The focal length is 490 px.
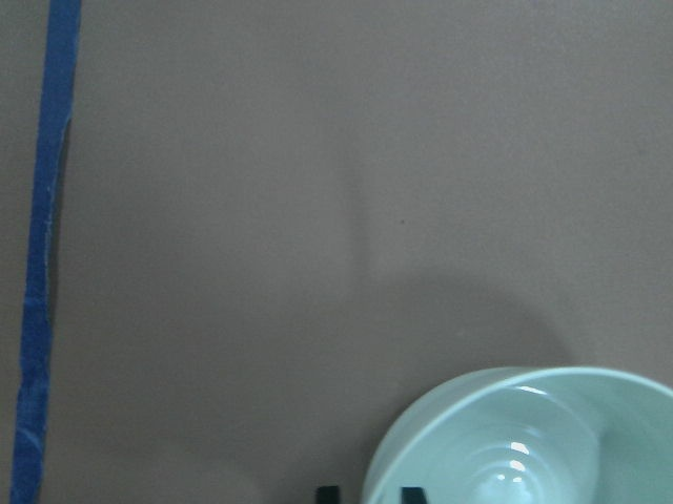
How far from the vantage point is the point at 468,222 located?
0.17 meters

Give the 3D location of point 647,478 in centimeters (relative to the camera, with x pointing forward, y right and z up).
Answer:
(15.8, 10.1, -7.3)

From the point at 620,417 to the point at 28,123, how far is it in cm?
21.6

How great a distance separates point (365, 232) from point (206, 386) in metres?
0.07

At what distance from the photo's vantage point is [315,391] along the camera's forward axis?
6.49 inches

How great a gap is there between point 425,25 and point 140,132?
0.10m

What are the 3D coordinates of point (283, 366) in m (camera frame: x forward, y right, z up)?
(0.164, -0.018, -0.038)

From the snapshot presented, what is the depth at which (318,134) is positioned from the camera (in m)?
0.16

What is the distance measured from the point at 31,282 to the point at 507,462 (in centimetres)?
16.7

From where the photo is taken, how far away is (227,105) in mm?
161

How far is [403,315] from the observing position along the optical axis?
0.17 meters

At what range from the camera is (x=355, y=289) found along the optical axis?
16.5cm

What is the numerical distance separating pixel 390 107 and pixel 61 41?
0.11 m

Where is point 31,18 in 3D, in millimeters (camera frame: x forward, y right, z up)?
(155, -98, 76)

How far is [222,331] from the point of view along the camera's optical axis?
162 mm

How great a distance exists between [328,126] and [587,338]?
116 millimetres

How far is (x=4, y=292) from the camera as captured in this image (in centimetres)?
15.6

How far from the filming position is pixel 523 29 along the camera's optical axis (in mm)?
167
